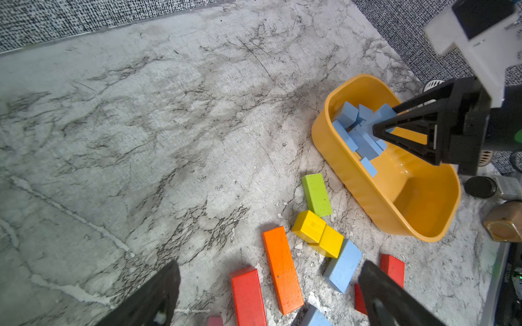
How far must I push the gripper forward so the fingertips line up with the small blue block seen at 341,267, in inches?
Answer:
3.7
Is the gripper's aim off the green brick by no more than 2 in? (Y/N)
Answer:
N.
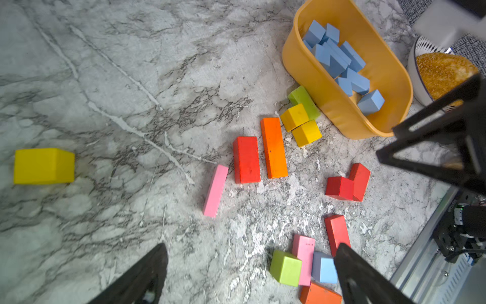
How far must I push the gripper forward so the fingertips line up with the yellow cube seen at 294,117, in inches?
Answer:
7.6
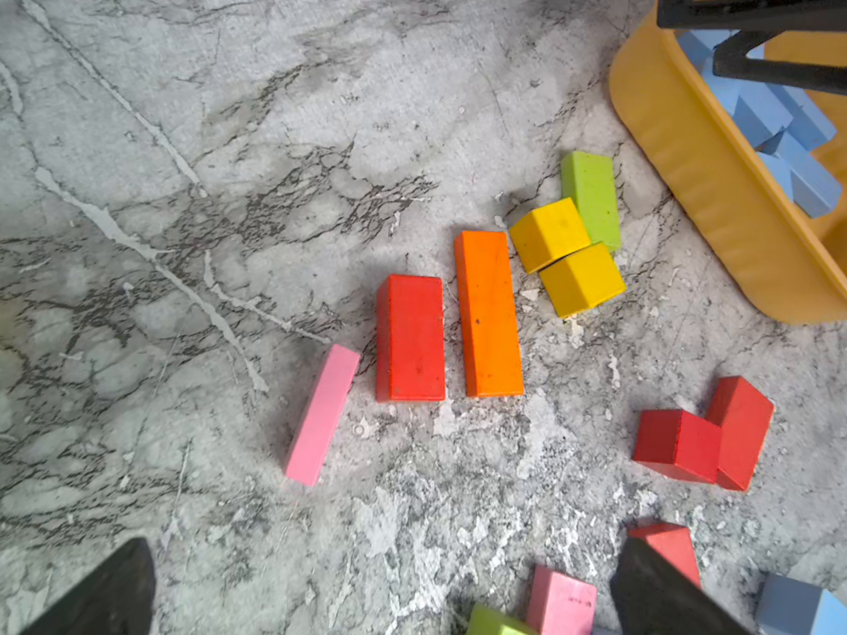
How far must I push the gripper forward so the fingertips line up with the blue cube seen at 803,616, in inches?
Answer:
3.4
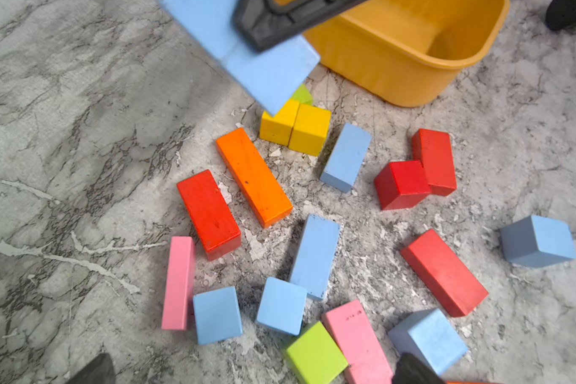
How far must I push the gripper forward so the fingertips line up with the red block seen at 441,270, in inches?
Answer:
4.4
